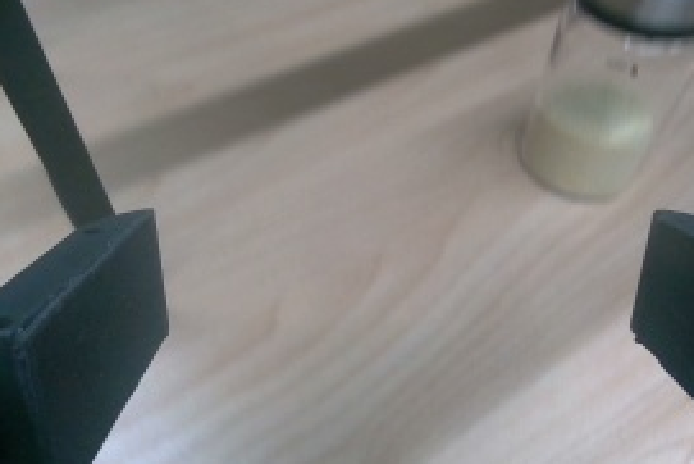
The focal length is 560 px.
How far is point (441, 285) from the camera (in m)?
0.26
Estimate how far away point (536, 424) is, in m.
0.22
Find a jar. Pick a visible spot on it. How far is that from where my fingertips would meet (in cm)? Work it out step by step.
Where the fingertips would meet: at (403, 270), depth ≈ 11.4 cm
Jar: at (621, 67), depth ≈ 23.2 cm
Forward = object depth - fingertip depth = 23.2 - 11.4 = 11.8 cm
Right of the fingertips ≈ 10.1 cm
Down from the fingertips ≈ -7.7 cm
Straight-line distance = √(forward² + right² + down²) = √(11.8² + 10.1² + (-7.7)²) = 17.3 cm
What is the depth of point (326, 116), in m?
0.32
